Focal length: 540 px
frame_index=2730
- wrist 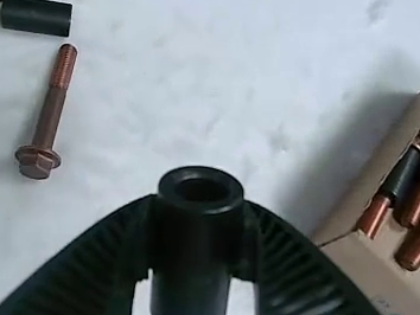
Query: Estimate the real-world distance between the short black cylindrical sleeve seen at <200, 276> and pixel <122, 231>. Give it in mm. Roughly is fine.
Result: 22 millimetres
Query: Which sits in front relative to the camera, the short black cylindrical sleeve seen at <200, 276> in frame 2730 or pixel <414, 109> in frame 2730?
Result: the short black cylindrical sleeve seen at <200, 276> in frame 2730
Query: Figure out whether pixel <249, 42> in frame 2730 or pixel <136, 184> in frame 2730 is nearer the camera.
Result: pixel <136, 184> in frame 2730
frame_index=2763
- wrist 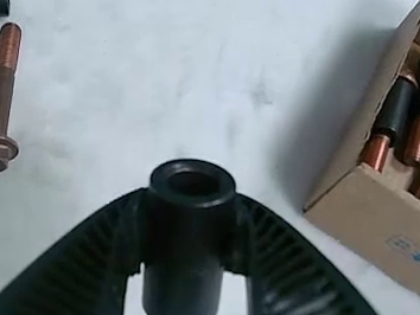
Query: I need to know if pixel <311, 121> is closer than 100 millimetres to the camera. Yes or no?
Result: no
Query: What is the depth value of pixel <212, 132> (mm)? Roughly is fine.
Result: 260 millimetres
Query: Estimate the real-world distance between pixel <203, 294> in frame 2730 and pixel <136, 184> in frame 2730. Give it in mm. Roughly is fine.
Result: 143 millimetres
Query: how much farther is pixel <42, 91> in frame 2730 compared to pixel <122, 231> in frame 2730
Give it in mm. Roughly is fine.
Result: 154 millimetres
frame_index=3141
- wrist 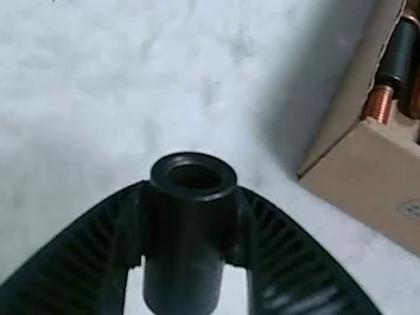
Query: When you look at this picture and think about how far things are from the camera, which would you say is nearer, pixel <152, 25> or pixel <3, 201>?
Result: pixel <3, 201>
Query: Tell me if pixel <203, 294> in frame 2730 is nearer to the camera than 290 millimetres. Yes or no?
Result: yes
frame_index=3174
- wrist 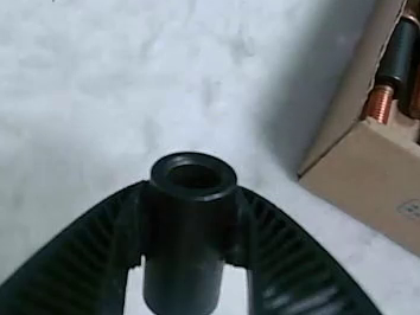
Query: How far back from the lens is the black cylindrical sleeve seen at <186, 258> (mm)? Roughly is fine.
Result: 126 millimetres
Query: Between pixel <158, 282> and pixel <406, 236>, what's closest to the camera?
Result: pixel <158, 282>
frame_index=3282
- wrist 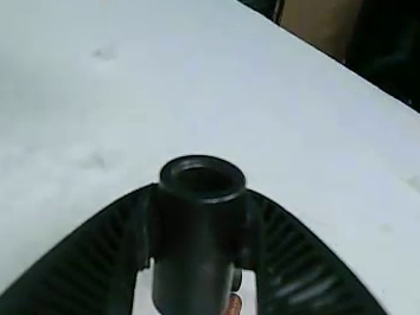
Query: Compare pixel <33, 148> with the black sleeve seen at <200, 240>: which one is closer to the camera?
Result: the black sleeve seen at <200, 240>
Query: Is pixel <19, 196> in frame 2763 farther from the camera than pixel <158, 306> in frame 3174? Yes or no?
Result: yes
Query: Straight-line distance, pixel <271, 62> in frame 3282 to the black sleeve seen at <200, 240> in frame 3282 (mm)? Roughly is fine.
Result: 364 millimetres
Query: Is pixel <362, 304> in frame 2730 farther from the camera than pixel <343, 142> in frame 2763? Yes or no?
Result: no
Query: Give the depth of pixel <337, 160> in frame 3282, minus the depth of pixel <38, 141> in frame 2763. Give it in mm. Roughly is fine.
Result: 138 millimetres
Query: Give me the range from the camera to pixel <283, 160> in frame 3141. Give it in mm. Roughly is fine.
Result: 221 millimetres
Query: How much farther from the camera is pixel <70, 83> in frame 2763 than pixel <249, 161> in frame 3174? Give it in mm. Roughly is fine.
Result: 40 millimetres
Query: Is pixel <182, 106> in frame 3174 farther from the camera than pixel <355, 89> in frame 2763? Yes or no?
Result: no
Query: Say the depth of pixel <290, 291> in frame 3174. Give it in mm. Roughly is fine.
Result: 99 millimetres
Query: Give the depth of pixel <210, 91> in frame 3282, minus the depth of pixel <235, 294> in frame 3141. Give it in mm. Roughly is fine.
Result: 218 millimetres
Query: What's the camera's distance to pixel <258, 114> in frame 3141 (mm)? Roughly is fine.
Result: 228 millimetres
